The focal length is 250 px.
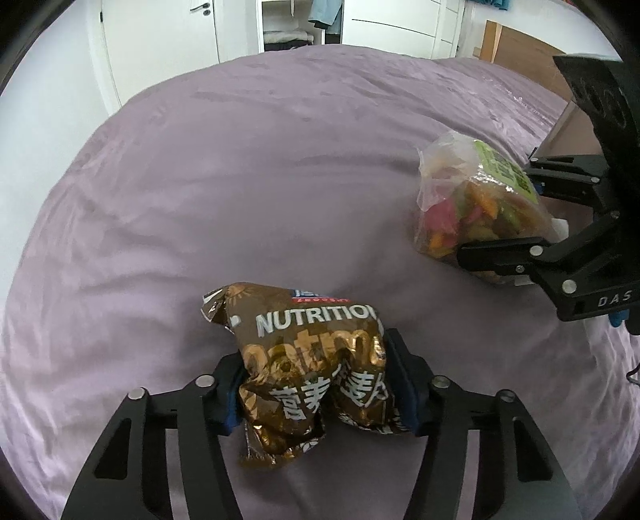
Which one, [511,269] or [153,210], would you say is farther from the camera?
[153,210]

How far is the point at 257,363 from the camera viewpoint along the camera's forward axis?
0.236ft

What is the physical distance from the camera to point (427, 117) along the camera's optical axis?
26.1cm

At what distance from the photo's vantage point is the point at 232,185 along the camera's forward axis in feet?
0.527

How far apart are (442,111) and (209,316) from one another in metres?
0.403

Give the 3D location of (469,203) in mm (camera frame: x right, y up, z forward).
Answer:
(73, 33, 102)

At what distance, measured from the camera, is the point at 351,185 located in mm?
165

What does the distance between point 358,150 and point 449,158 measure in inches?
3.97

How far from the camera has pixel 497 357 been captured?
0.342ft

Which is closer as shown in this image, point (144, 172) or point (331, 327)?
point (331, 327)

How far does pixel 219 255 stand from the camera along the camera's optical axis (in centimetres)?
12.9

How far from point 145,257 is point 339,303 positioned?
0.408 feet

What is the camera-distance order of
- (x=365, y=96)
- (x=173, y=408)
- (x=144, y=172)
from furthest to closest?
(x=365, y=96) > (x=144, y=172) > (x=173, y=408)

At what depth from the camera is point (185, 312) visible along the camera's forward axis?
0.110 meters

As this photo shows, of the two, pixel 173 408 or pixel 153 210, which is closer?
pixel 173 408

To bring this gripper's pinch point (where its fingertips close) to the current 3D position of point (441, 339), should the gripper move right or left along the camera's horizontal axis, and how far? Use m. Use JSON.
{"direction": "right", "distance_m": 0.061}

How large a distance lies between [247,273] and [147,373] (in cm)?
7.5

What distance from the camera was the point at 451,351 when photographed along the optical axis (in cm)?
10.8

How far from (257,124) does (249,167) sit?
0.087 m

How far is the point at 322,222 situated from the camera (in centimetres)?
14.5

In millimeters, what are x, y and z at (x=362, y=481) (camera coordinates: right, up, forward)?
(17, -88, 74)

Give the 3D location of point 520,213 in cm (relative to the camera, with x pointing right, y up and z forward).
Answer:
(10.3, 3.0, 9.4)

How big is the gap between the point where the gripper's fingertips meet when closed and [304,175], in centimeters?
11.1

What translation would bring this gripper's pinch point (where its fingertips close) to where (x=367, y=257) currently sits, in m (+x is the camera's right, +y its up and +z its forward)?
(0.026, 0.042, 0.004)

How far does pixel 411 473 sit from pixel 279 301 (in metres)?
0.095

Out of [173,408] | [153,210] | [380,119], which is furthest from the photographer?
[380,119]

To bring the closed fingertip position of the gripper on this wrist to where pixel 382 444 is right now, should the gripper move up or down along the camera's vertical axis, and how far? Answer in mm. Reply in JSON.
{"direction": "down", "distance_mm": 39}
